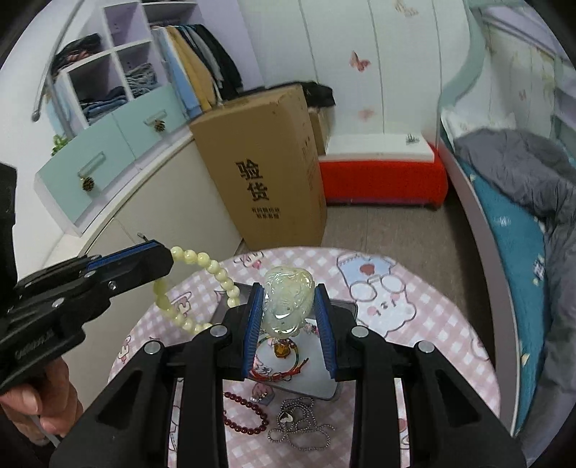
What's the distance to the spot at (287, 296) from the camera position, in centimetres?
Roughly 12.7 centimetres from the viewpoint.
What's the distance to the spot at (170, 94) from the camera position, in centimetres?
Around 78.6 centimetres.
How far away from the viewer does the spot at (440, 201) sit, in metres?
1.118 metres.
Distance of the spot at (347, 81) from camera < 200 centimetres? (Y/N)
Y
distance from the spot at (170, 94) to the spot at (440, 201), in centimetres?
Around 158.7 centimetres.
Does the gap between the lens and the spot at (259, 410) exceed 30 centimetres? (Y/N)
N
